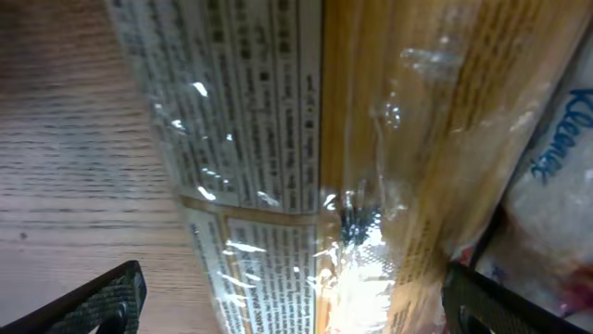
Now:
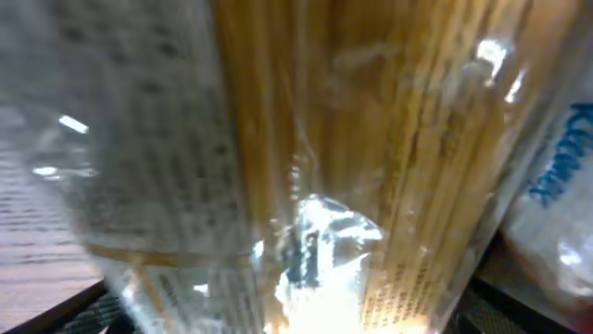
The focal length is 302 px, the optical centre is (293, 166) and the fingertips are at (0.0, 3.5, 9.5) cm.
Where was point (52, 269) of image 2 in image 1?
[116, 234]
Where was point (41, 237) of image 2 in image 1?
[111, 205]
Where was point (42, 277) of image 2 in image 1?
[106, 242]
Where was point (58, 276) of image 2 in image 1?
[120, 242]
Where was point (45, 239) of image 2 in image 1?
[115, 207]
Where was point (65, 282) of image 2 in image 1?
[124, 246]
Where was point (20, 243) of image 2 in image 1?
[94, 209]
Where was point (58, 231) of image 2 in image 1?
[127, 199]
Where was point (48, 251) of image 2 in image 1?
[115, 218]
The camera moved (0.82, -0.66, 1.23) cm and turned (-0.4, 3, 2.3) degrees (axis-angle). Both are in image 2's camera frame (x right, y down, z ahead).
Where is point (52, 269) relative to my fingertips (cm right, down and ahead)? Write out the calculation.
Same point in image 1: (116, 234)
Lens distortion: small
Without the rotation = (116, 234) rotated by (0.4, -3, -2.3) degrees = (97, 242)
Shift in x = 97 − 52 = 45 px
Pixels from centre = 97 − 293 = -196 px
Depth = (focal length × move right − pixels from centre × move ahead) / shift = (302 × 0.82 − (-196) × 1.23) / 45 = (247.64 − (-241.08)) / 45 = 488.72 / 45 = 10.9 cm
Right of the camera = (x − centre x) × depth / focal length = (52 − 293) × 10.9 / 302 = -8.7 cm
Down from the camera = (y − centre y) × depth / focal length = (269 − 166) × 10.9 / 302 = 3.7 cm
Offset = (right, down, depth) − fingertips = (-8.7, 3.7, 10.9) − (0.0, 3.5, 9.5) = (-8.7, 0.2, 1.4) cm
Between the fingers? no
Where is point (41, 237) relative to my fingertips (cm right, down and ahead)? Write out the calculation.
Same point in image 1: (111, 205)
Lens distortion: small
Without the rotation = (111, 205) rotated by (0.4, -3, -2.3) degrees = (91, 212)
Shift in x = 91 − 41 = 50 px
Pixels from centre = 91 − 293 = -202 px
Depth = (focal length × move right − pixels from centre × move ahead) / shift = (302 × 0.82 − (-202) × 1.23) / 50 = (247.64 − (-248.46)) / 50 = 496.1 / 50 = 9.9 cm
Right of the camera = (x − centre x) × depth / focal length = (41 − 293) × 9.9 / 302 = -8.3 cm
Down from the camera = (y − centre y) × depth / focal length = (237 − 166) × 9.9 / 302 = 2.3 cm
Offset = (right, down, depth) − fingertips = (-8.3, 2.3, 9.9) − (0.0, 3.5, 9.5) = (-8.3, -1.2, 0.4) cm
Between the fingers? no
